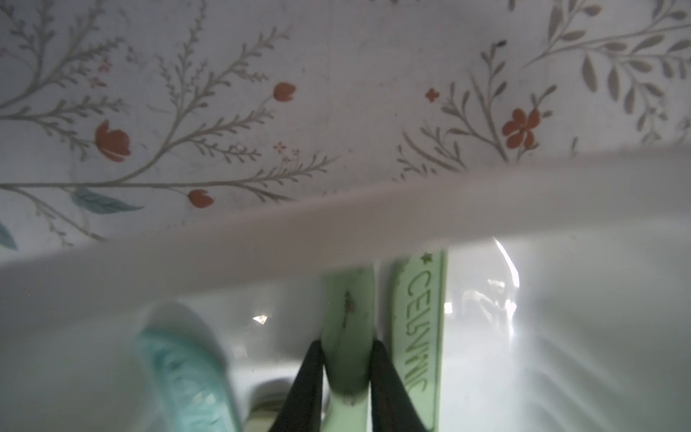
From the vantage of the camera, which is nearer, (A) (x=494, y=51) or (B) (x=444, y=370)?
(A) (x=494, y=51)

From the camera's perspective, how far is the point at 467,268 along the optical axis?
88 mm

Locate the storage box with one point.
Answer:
(336,231)

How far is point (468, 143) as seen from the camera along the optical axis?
0.082 m

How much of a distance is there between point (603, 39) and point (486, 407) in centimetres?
13.3

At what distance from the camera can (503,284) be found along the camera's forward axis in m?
0.090

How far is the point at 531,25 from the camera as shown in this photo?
7.5 cm

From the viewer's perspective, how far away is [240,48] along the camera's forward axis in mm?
74

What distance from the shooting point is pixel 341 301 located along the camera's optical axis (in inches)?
3.33

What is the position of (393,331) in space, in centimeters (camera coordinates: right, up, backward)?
(1.8, -3.9, -8.7)

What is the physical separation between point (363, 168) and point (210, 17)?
6.2 cm

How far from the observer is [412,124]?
0.080 meters

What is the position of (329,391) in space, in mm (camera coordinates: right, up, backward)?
(-6, -63, -93)

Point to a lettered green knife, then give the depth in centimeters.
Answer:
(418, 328), 8.9 centimeters

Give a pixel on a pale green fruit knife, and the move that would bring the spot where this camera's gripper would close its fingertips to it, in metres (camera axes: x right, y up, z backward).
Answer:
[348,295], offset (0.001, 0.025, 0.011)

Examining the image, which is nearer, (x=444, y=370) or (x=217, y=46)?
(x=217, y=46)

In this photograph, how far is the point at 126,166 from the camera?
8.1 centimetres

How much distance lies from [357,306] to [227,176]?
0.200 feet
